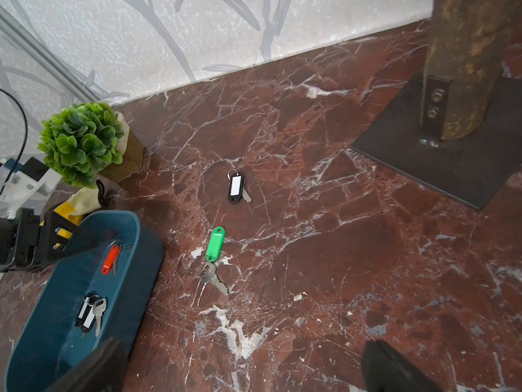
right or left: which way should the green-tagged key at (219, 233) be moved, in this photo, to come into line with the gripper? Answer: Right.
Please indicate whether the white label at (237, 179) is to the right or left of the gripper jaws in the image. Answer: Left.
